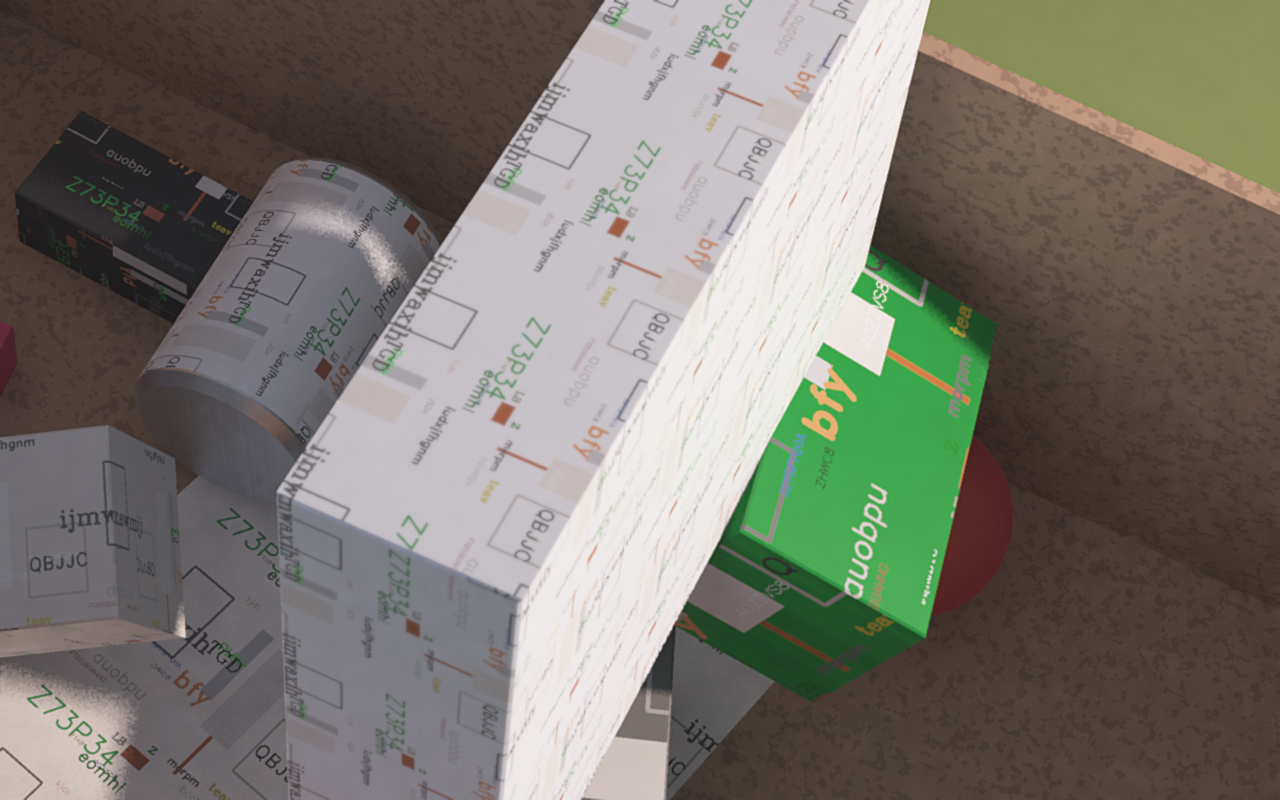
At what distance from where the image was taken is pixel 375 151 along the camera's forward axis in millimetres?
1034

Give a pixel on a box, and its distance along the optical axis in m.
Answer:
(851, 492), 0.847 m

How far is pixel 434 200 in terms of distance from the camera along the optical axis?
3.424ft

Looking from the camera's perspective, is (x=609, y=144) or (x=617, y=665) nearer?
(x=609, y=144)

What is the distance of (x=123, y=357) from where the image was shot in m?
1.001

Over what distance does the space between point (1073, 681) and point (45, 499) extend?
1.285ft

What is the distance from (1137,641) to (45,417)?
0.418 meters

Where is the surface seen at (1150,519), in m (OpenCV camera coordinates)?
(0.194, 0.045, 1.010)

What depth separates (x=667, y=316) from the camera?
62.1 centimetres

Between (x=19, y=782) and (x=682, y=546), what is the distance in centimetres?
29.1

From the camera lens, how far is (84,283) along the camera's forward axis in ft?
3.326

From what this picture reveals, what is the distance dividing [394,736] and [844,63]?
209mm

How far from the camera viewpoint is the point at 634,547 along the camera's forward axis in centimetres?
68.0

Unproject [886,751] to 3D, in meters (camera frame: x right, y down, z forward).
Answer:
(0.090, 0.128, 0.969)

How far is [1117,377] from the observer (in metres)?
0.947

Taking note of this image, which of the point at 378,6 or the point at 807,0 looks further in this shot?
the point at 378,6

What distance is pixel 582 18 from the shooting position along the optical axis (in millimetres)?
912
